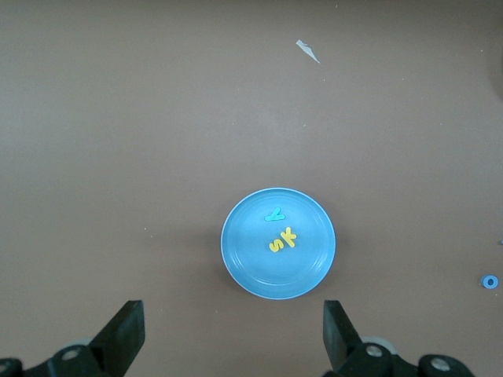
- Let me know whether the blue plate exceeds 9 cm in width.
- Yes.
- Please tell me the depth of the blue plate as seen from the camera. A rough figure will do.
- 54 cm.
